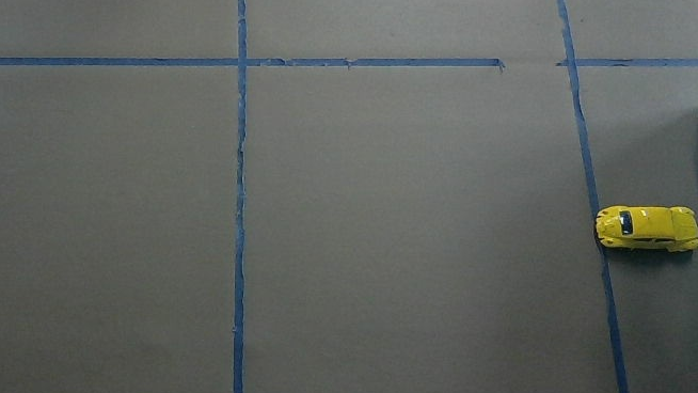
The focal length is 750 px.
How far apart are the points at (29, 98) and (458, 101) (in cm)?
50.9
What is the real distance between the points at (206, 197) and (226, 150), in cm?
6.0
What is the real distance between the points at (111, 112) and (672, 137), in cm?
65.4
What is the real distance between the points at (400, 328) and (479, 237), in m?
0.14
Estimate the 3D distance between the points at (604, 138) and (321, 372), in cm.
42.3
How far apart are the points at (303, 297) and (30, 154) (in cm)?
35.1
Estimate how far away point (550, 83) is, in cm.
89.2
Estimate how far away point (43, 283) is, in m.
0.80
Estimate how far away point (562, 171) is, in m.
0.85
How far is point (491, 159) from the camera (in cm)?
85.8
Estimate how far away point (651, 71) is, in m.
0.90
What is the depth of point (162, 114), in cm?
87.2
